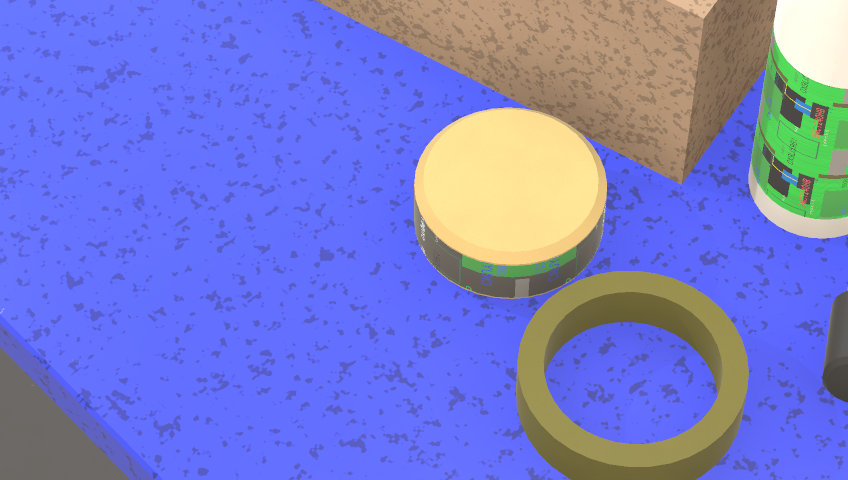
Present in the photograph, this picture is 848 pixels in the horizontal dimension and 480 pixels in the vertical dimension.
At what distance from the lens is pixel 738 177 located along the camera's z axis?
4.262 ft

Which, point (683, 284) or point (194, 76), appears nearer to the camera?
point (683, 284)

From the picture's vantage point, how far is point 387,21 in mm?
1335

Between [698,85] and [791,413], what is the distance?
147 mm

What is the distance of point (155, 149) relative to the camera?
1.307 m

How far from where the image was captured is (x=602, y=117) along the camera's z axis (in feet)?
4.242

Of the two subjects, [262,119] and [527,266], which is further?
[262,119]

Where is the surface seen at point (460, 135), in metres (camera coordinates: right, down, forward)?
(0.016, -0.046, 1.268)

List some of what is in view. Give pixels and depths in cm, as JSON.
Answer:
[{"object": "can", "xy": [509, 202], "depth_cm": 124.8}]

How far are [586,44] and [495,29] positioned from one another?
51mm

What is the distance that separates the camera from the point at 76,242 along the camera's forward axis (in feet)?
4.192

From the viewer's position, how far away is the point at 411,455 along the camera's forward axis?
1216mm

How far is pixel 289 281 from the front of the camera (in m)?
1.266

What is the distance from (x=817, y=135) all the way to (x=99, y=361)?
12.78 inches

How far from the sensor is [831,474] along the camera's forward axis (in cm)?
121.2

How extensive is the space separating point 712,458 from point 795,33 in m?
0.182

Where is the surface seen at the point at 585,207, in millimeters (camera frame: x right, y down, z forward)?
(70, -14, 1247)
